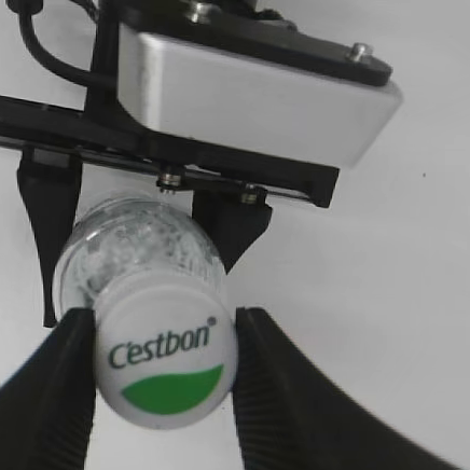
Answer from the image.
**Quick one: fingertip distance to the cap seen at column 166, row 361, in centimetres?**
1.4 cm.

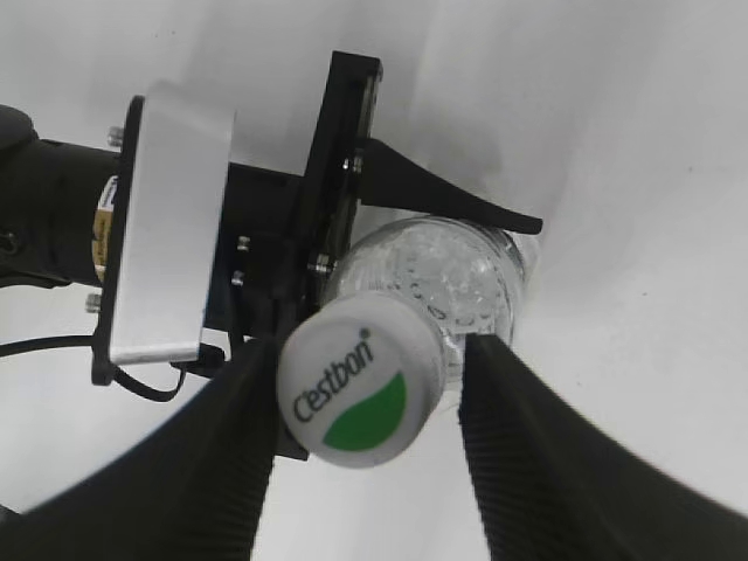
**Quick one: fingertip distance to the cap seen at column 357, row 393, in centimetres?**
1.6 cm.

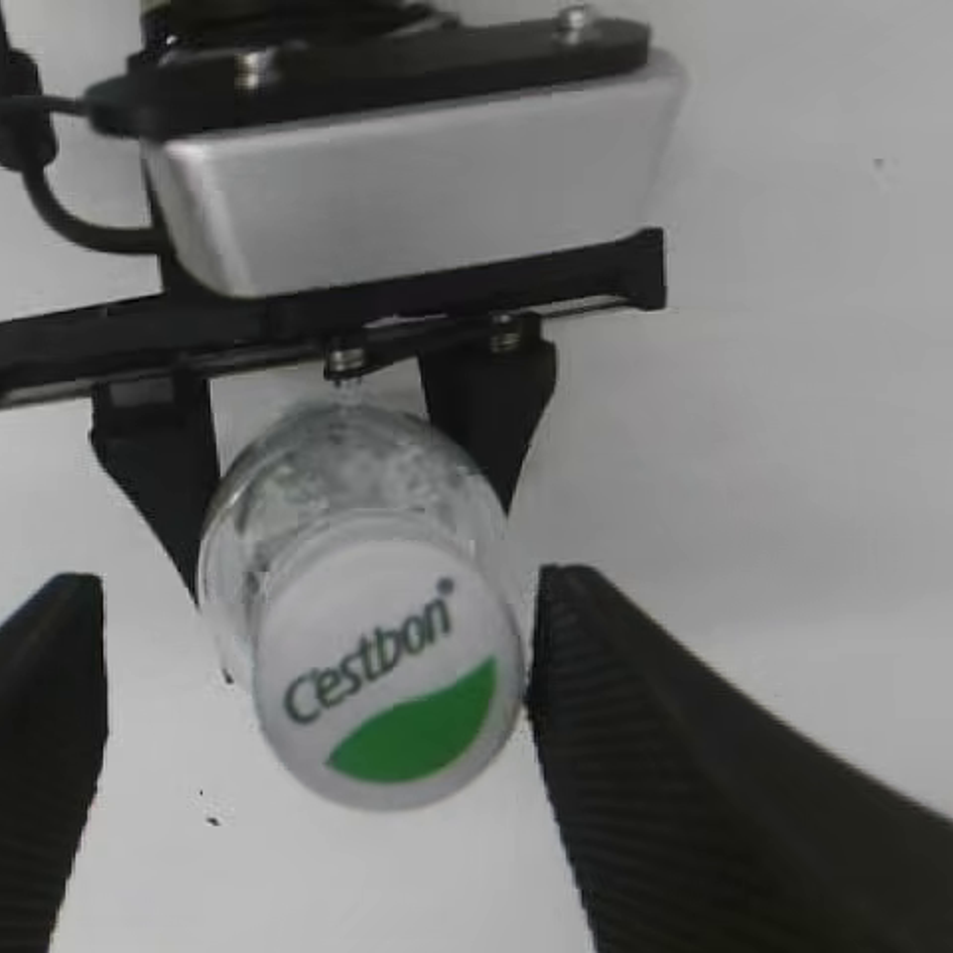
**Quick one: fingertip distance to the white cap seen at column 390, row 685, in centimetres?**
1.5 cm.

